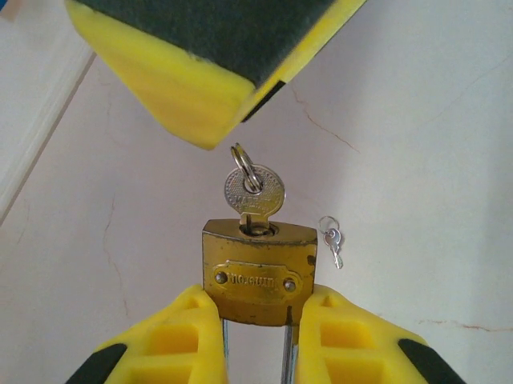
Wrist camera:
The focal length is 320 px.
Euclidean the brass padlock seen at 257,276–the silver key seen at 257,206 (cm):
1.9
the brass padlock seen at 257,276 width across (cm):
2.9
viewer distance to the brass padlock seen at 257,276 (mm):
80
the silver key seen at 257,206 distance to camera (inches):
3.5
